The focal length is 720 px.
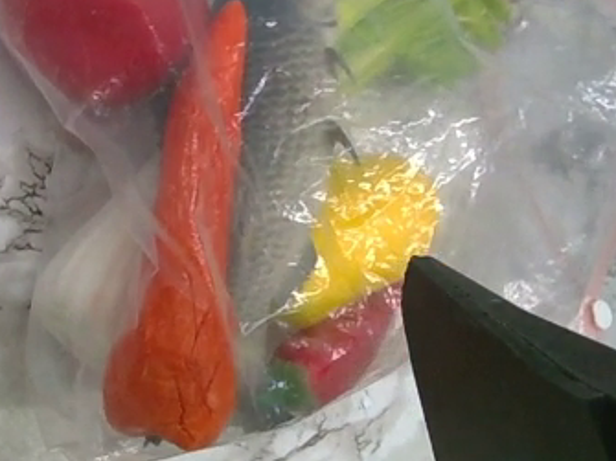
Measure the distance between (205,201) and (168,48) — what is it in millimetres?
49

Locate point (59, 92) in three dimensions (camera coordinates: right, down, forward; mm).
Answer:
(-76, -42, 212)

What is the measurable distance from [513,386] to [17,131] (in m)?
0.220

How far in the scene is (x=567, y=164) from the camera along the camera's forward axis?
0.350 meters

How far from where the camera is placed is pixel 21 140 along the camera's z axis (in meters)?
0.262

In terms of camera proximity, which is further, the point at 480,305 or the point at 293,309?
the point at 293,309

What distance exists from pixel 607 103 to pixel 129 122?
23.2cm

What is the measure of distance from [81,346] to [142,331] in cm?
3.0

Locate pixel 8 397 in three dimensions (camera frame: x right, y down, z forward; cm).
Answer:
(-10.7, 6.0, 25.1)

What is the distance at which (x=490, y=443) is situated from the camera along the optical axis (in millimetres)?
107

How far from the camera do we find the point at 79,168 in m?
0.277

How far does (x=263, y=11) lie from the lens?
0.260 meters

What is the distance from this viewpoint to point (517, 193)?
1.129 feet

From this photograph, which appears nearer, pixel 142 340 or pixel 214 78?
pixel 142 340

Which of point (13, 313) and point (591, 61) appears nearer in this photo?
point (13, 313)

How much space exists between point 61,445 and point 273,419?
76mm

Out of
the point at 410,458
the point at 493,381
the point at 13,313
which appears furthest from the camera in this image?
the point at 410,458

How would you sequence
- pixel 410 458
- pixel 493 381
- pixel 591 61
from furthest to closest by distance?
pixel 410 458 → pixel 591 61 → pixel 493 381

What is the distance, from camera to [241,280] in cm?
24.3

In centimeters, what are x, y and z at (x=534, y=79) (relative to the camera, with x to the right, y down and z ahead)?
(10.4, -7.1, 34.6)

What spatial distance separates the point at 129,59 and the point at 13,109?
0.080m

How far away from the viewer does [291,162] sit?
257 millimetres

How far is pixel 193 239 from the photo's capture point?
221mm
